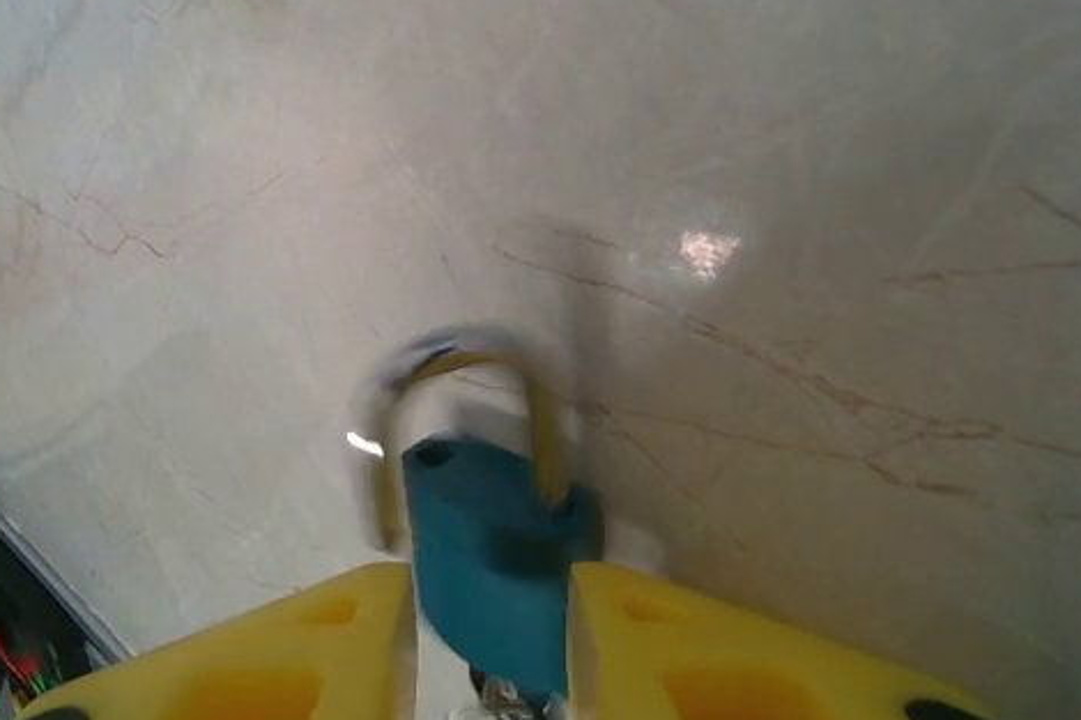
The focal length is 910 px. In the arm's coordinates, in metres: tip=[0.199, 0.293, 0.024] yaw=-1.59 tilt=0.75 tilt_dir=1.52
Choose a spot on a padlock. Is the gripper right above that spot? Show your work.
Padlock: at (481, 521)
Spot straight below the gripper: (523, 582)
Error right in the image ~ -0.006 m
Error up in the image ~ 0.005 m
Image right, in the arm's axes = (cos(yaw), sin(yaw)) = (cos(-1.59), sin(-1.59)) = (-0.019, -1.000)
Image up, in the arm's axes = (-sin(yaw), cos(yaw)) = (1.000, -0.019)
Move = error right * image right + error up * image up = -0.006 * (-0.019, -1.000) + 0.005 * (1.000, -0.019) = (0.005, 0.006) m
New position = tip + move = (0.199, 0.293) + (0.005, 0.006) = (0.204, 0.299) m
Distance to move = sqrt(0.005**2 + 0.006**2) = 0.008 m
Lined up (within 0.02 m)? 0.008 < 0.02, so yes
